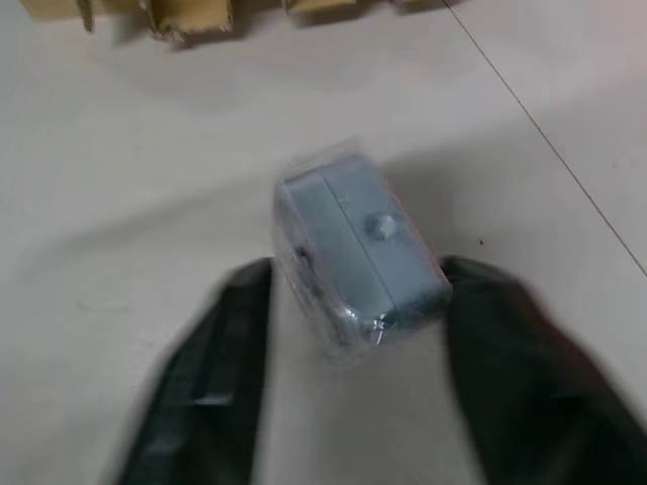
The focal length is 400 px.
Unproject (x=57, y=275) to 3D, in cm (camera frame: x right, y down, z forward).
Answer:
(-7.7, 1.0, 11.7)

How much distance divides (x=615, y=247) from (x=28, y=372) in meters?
0.185

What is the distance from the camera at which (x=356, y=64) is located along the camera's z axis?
0.156 meters

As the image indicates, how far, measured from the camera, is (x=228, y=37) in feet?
0.505

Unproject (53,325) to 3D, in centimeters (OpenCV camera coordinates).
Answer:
(-7.5, 2.4, 11.1)

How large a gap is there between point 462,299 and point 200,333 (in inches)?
2.08

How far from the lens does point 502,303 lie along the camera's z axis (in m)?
0.077

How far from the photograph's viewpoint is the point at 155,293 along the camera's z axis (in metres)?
0.117

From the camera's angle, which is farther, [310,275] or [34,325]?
[34,325]

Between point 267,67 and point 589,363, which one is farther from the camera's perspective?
point 267,67

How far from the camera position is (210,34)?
154mm

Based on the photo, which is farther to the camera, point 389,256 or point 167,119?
point 167,119

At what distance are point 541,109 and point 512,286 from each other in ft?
0.356

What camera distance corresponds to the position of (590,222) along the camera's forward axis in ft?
0.455

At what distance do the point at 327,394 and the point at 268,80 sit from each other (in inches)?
4.54

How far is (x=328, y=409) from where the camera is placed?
83mm

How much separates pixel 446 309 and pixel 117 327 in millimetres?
89

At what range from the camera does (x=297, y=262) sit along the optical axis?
94 mm

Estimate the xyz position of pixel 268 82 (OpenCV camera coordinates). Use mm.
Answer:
(-19, -59, 149)

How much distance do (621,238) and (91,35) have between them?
8.12 inches

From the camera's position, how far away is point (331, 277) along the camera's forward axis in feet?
0.261

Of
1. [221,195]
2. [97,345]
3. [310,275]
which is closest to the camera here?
[310,275]

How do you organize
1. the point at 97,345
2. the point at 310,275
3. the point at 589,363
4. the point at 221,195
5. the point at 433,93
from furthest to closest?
the point at 433,93 > the point at 221,195 > the point at 97,345 > the point at 310,275 > the point at 589,363
